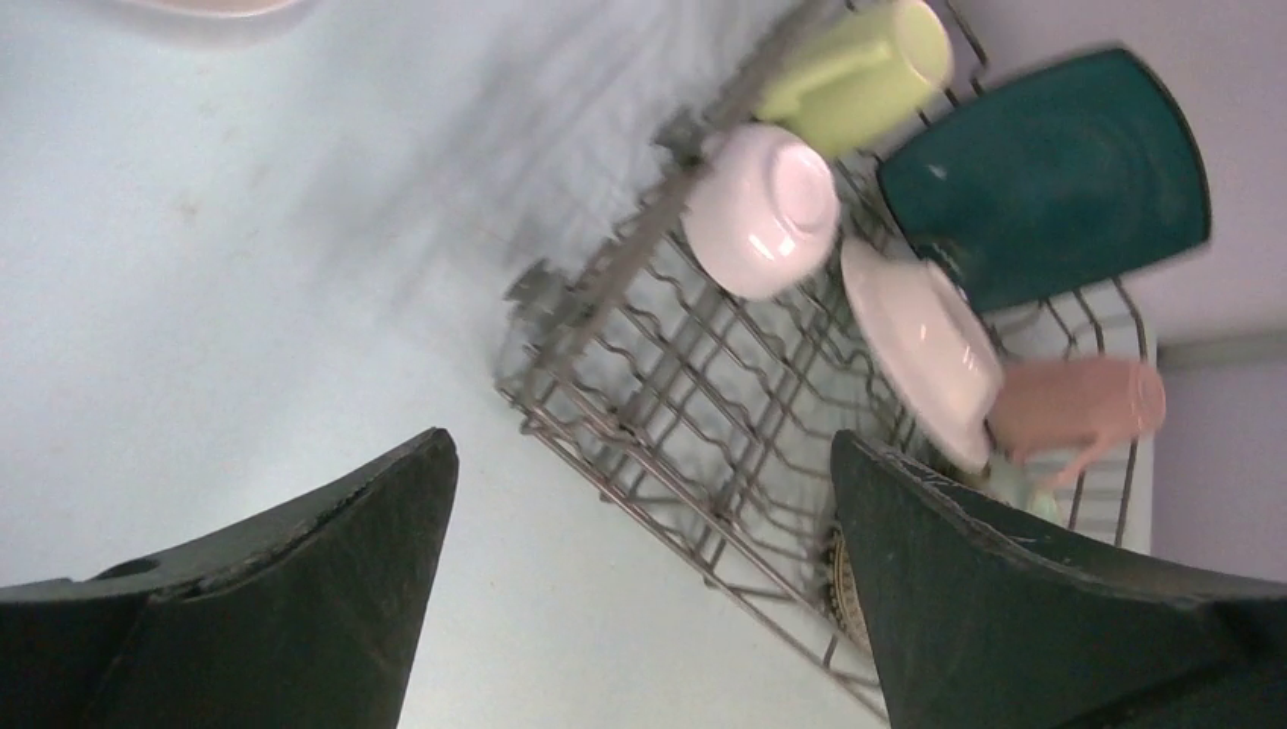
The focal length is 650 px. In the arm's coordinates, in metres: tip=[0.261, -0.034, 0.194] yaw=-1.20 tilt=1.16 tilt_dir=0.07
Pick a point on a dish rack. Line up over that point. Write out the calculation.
Dish rack: at (689, 388)
Going straight down, the gripper lands at: (416, 466)
Gap right in the image ≈ 0.159 m
Gap up in the image ≈ 0.050 m
Image right, in the arm's axes = (cos(yaw), sin(yaw)) = (cos(-1.20), sin(-1.20)) = (0.362, -0.932)
Image up, in the arm's axes = (-sin(yaw), cos(yaw)) = (0.932, 0.362)
Move = gap right × image right + gap up × image up = 0.159 × (0.362, -0.932) + 0.050 × (0.932, 0.362) = (0.104, -0.130) m
New position = tip + move = (0.261, -0.034) + (0.104, -0.130) = (0.365, -0.164) m
Length of the move = √(0.104² + (-0.130)²) = 0.166 m
Lined up before moving (within 0.02 m)? 0.166 ≥ 0.02, so no
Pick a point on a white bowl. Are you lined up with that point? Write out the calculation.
White bowl: at (762, 216)
Going straight down, the gripper lands at: (416, 466)
Gap right in the image ≈ 0.171 m
Gap up in the image ≈ 0.144 m
Image right, in the arm's axes = (cos(yaw), sin(yaw)) = (cos(-1.20), sin(-1.20)) = (0.362, -0.932)
Image up, in the arm's axes = (-sin(yaw), cos(yaw)) = (0.932, 0.362)
Move = gap right × image right + gap up × image up = 0.171 × (0.362, -0.932) + 0.144 × (0.932, 0.362) = (0.196, -0.107) m
New position = tip + move = (0.261, -0.034) + (0.196, -0.107) = (0.457, -0.141) m
Length of the move = √(0.196² + (-0.107)²) = 0.223 m
Lined up (within 0.02 m)? 0.223 ≥ 0.02, so no
